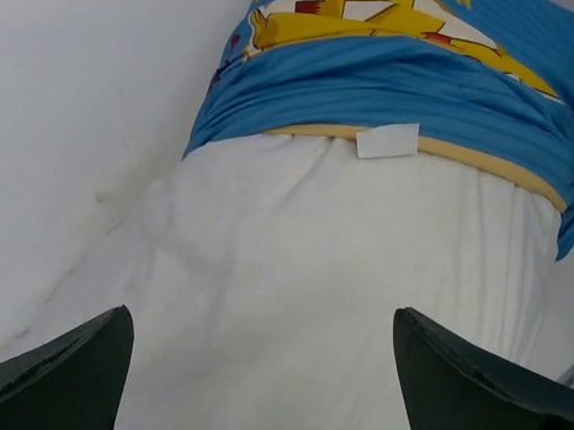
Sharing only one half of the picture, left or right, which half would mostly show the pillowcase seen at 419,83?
Right

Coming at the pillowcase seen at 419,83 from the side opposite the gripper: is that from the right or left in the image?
Right

